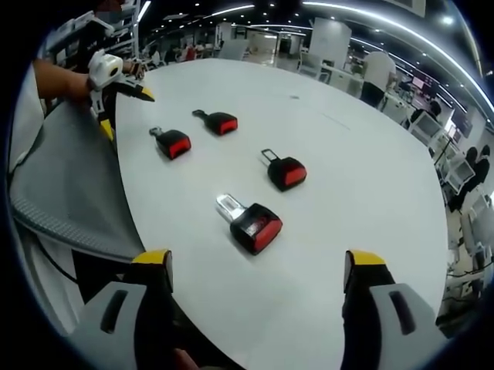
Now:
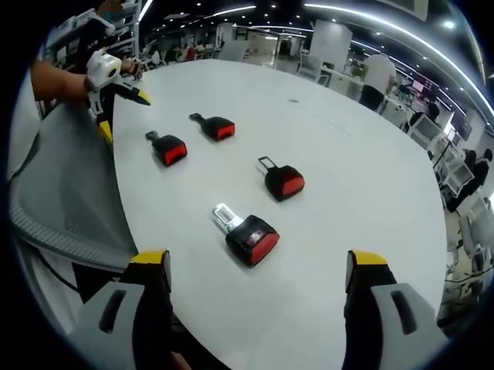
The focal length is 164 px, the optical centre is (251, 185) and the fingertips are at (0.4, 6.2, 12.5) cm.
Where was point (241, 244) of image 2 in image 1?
[245, 231]
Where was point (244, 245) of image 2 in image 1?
[248, 232]
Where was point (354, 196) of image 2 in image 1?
[356, 188]
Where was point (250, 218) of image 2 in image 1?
[254, 206]
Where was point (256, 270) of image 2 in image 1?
[260, 258]
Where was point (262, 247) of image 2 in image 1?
[266, 233]
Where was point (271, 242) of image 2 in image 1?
[275, 229]
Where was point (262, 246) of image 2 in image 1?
[266, 232]
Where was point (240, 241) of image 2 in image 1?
[244, 228]
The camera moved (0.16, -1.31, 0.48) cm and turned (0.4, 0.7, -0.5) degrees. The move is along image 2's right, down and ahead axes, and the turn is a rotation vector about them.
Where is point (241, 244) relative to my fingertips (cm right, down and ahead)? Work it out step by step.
Match in image 1: (245, 231)
Lens distortion: too large to triangulate
Estimated depth ≈ 17.6 cm
Right of the camera ≈ -1.2 cm
Down from the camera ≈ 6.7 cm
Offset = (right, down, depth) - fingertips = (-1.2, 6.7, 17.6) - (0.4, 6.2, 12.5) = (-1.6, 0.5, 5.1) cm
Between the fingers? no
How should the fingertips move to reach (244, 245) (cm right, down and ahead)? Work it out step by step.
Match in image 1: (248, 232)
Lens distortion: too large to triangulate
Estimated depth ≈ 17.4 cm
Right of the camera ≈ -0.8 cm
Down from the camera ≈ 6.7 cm
Offset = (right, down, depth) - fingertips = (-0.8, 6.7, 17.4) - (0.4, 6.2, 12.5) = (-1.2, 0.5, 4.9) cm
Between the fingers? no
